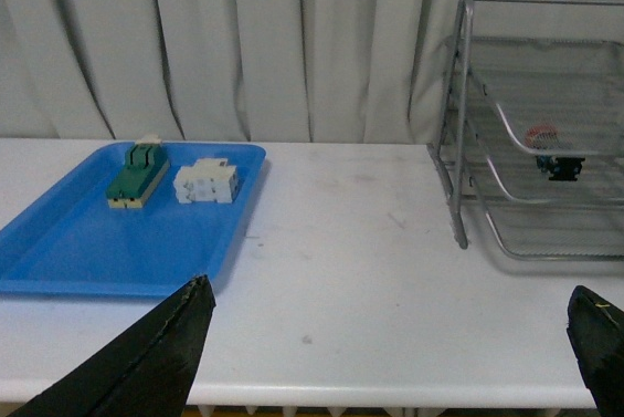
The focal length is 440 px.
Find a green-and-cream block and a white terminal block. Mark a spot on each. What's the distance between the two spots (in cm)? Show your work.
Green-and-cream block: at (137, 177), depth ~ 60.5 cm
White terminal block: at (205, 184), depth ~ 59.2 cm
Offset in the image plane ~ 9.9 cm
Depth offset = 60.5 - 59.2 = 1.3 cm
Total distance = sqrt(offset in the image plane**2 + depth offset**2) = sqrt(9.9**2 + 1.3**2) = 10.0 cm
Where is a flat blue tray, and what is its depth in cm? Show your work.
Pixel: (91, 250)
Edges: (16, 217), (242, 223)
Apparent size = sqrt((242 - 16)**2 + (223 - 217)**2) = 226 px
Actual size ~ 27.3 cm
Depth = focal length * actual size / apparent size = 440 * 27.3 / 226 = 53.2 cm
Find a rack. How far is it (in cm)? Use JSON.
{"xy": [564, 83], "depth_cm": 68.5}
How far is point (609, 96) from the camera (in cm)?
67.8
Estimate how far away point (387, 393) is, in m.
0.368
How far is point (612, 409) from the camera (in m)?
0.084
